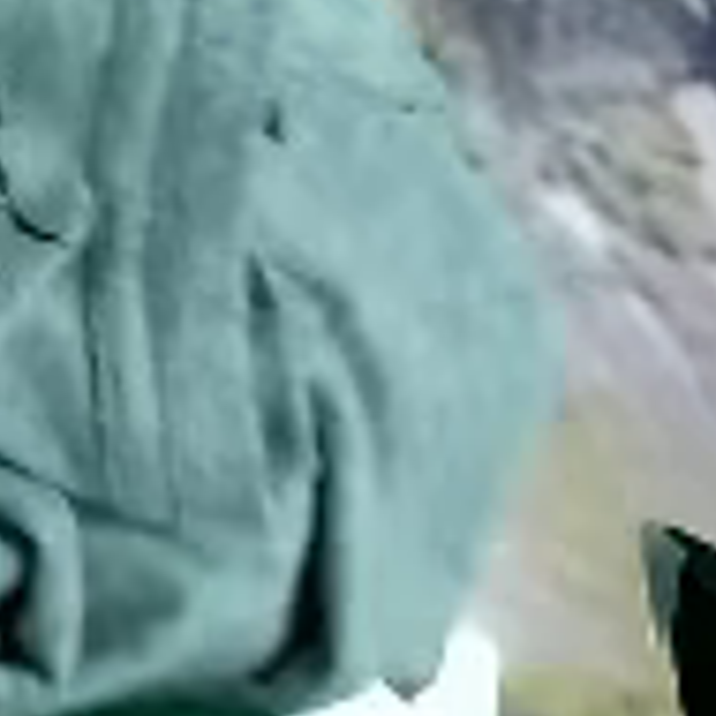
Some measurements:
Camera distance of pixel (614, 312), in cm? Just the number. 38.7
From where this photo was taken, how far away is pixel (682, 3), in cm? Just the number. 41.4
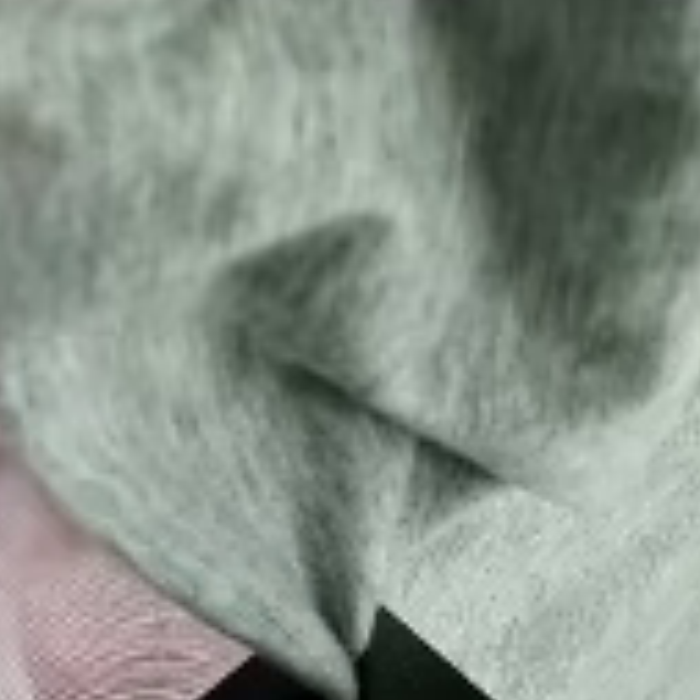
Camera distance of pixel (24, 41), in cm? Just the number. 11.3
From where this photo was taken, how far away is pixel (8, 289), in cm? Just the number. 12.5
